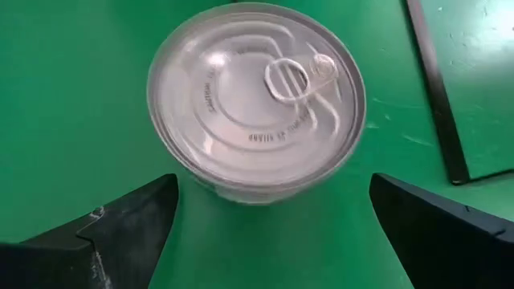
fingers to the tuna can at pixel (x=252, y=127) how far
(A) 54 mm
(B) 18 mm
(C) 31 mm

(C) 31 mm

